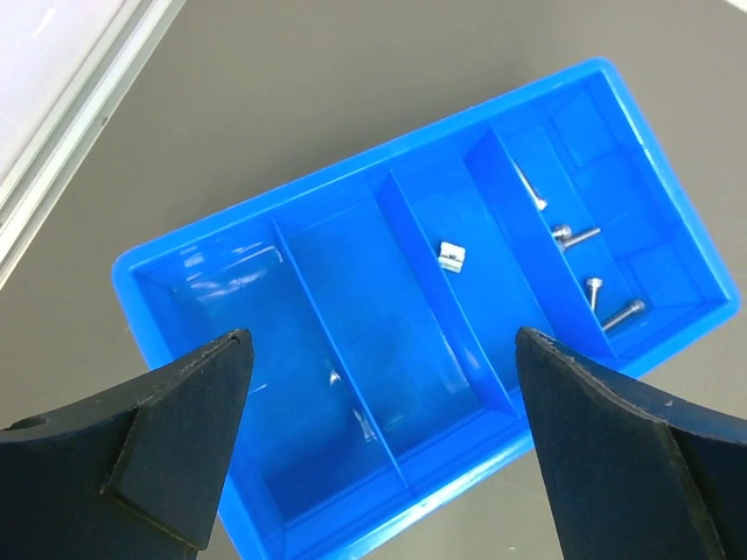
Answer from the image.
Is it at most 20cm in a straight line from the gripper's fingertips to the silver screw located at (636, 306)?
No.

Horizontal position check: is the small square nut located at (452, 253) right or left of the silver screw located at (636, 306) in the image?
left

